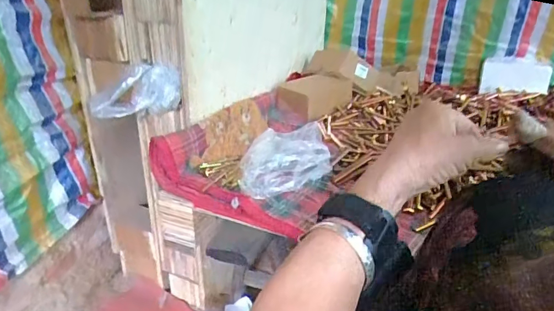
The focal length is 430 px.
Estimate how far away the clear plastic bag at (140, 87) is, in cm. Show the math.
Opposite edges: (90, 98), (181, 89)
Actual span ≈ 18.2 cm
Span in pixels = sqrt((181 - 90)^2 + (98 - 89)^2) = 91 px
Depth = focal length * actual span / span in pixels = 430 * 18.2 / 91 = 86.0 cm
